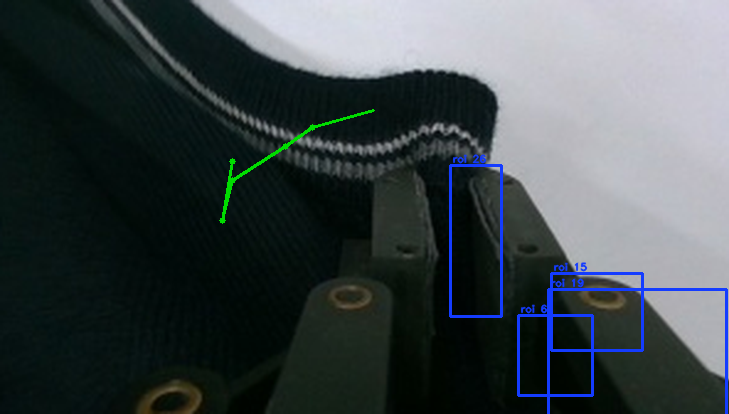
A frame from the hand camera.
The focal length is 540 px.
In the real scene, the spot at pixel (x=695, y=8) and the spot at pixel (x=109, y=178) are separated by 7 inches, point to point.
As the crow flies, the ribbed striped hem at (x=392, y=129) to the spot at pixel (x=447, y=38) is 2 inches.
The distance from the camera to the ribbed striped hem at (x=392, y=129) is 5 inches.
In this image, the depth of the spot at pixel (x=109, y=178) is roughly 6 inches.
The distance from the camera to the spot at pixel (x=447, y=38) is 6 inches.
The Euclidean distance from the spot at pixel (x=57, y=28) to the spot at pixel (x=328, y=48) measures 3 inches.
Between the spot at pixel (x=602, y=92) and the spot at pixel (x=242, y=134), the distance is 4 inches.
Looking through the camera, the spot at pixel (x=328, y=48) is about 6 inches away.
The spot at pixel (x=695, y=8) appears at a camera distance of 6 inches.
